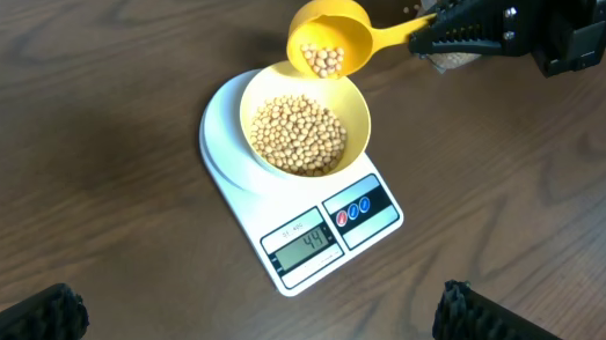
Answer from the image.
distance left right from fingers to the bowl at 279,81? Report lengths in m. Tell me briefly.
Around 0.015 m to the right.
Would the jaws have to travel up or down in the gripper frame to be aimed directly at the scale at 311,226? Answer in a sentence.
It's down.
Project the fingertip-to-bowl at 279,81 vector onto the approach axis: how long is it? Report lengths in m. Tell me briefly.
Around 0.302 m to go.
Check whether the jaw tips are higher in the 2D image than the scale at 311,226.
No.
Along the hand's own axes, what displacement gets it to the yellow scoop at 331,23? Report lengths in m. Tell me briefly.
0.051 m to the right, 0.051 m up and 0.230 m forward.
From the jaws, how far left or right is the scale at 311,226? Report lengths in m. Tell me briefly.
Looks like 0.046 m to the right.
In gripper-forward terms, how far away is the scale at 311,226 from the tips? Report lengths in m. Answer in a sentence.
It's 0.239 m.
